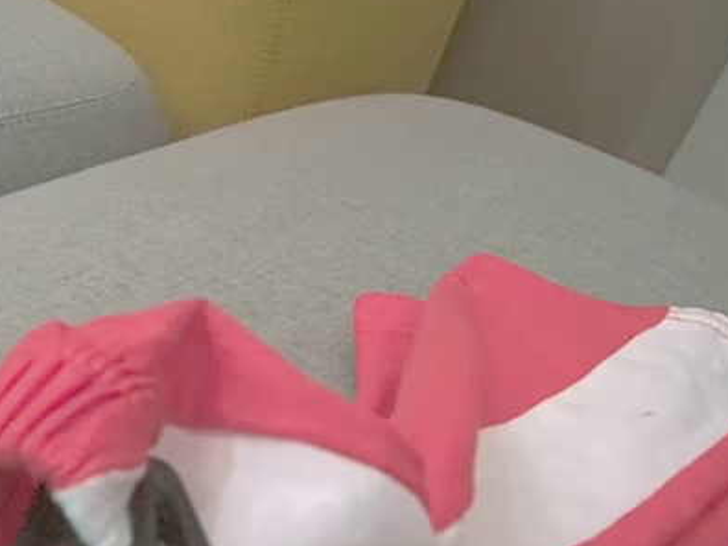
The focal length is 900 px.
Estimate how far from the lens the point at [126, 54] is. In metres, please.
Approx. 0.670 metres.
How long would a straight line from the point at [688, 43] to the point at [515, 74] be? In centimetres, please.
Approx. 14.0 centimetres.
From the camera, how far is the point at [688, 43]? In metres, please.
Approx. 0.908 metres.
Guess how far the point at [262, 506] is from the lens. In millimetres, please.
Approx. 105 millimetres.
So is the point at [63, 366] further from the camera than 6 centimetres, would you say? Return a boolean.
True
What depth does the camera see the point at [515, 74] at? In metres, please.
Approx. 0.945 metres.
